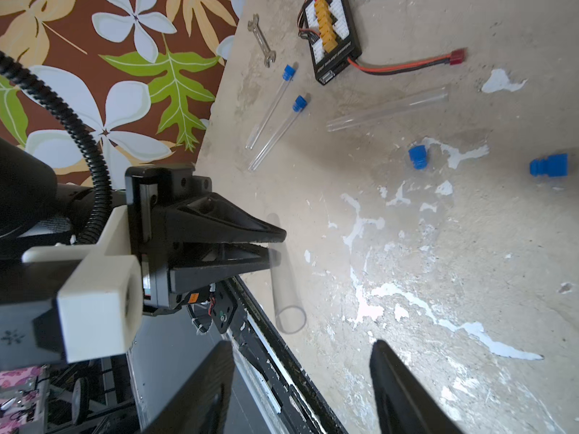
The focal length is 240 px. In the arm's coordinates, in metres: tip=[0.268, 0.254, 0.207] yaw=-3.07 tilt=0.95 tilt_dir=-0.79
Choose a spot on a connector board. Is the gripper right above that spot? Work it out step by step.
Connector board: pixel (326, 15)
Where the gripper would land: (436, 304)
Offset right in the image ≈ -0.097 m
Offset up in the image ≈ 0.359 m
Image right, in the arm's axes = (cos(yaw), sin(yaw)) = (cos(-3.07), sin(-3.07)) = (-0.997, -0.072)
Image up, in the arm's axes = (-sin(yaw), cos(yaw)) = (0.072, -0.997)
Move = offset right × image right + offset up × image up = -0.097 × (-0.997, -0.072) + 0.359 × (0.072, -0.997) = (0.123, -0.351) m
Goal = tip + move = (0.268, 0.254) + (0.123, -0.351) = (0.391, -0.097) m
Distance to move = √(0.123² + (-0.351)²) = 0.372 m
Lined up (within 0.02 m)? 0.372 ≥ 0.02, so no
